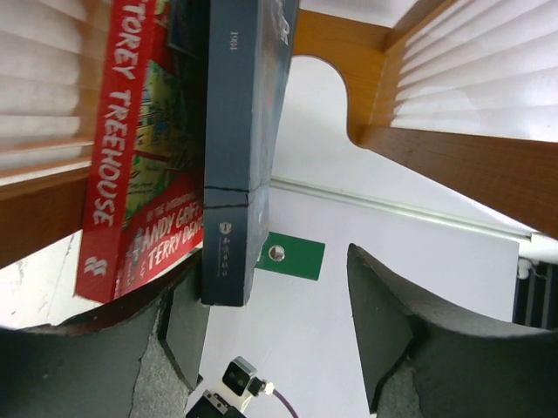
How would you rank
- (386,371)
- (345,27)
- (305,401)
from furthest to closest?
1. (305,401)
2. (345,27)
3. (386,371)

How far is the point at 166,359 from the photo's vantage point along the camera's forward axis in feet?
0.281

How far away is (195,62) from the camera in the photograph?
13.6cm

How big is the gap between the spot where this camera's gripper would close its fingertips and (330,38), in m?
0.247

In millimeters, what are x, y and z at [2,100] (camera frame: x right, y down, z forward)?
(-71, -28, 85)

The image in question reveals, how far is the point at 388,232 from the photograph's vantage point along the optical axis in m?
0.975

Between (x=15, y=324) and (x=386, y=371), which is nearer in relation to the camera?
(x=386, y=371)

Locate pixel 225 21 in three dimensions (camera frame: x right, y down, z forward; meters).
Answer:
(-0.018, -0.059, 0.105)

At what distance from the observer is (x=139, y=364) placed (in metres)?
0.070

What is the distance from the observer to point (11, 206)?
3.46 inches

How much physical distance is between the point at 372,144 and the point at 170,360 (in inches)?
9.41

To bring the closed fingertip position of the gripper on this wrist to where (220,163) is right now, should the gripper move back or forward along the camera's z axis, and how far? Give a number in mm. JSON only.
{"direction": "back", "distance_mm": 38}

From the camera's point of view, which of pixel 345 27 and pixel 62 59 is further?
pixel 345 27

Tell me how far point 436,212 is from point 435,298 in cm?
96.3

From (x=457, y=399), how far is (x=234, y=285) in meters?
0.077

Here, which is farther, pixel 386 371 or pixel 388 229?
pixel 388 229

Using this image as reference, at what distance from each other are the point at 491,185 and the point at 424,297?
0.136 ft

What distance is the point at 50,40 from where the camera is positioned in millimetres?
95

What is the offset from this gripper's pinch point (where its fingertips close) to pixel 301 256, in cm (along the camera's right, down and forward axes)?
(3.4, 6.9, 49.9)

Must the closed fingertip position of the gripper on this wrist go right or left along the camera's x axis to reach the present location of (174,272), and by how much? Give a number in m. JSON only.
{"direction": "left", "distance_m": 0.033}

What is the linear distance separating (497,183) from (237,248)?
8.3 centimetres

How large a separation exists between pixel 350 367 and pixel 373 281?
3.057ft

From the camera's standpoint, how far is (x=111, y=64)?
0.106m

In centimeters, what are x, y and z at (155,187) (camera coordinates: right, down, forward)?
(-4.9, -0.9, 13.0)

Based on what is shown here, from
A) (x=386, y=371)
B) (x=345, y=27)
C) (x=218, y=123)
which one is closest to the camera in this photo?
(x=386, y=371)

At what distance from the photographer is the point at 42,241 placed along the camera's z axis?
0.102 m

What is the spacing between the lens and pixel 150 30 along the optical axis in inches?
4.13
